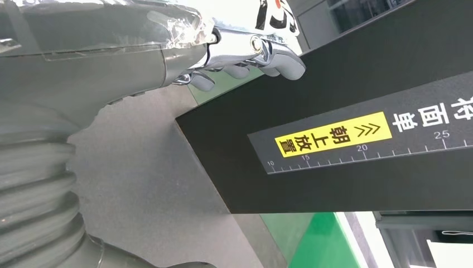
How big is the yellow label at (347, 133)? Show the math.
Actual size ≈ 8.1 cm
Endpoints: (280, 150), (388, 124)
Apparent size = √((388 − 280)² + (150 − 124)²) = 111 px
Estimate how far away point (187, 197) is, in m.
0.248
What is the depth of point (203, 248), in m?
0.249
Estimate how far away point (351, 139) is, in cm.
16.7
